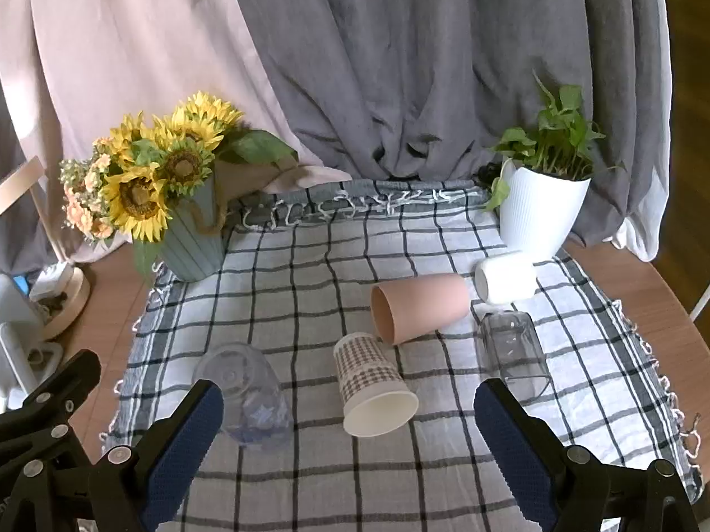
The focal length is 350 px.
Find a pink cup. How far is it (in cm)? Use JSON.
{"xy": [422, 304], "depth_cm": 37.3}
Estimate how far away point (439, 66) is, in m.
0.406
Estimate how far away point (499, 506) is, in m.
0.257
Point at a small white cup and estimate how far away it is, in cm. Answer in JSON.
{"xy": [506, 276], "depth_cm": 40.1}
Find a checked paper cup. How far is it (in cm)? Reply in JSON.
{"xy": [374, 391], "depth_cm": 29.4}
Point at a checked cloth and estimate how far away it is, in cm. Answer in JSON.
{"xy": [343, 492], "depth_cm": 28.9}
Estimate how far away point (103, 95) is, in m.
0.388
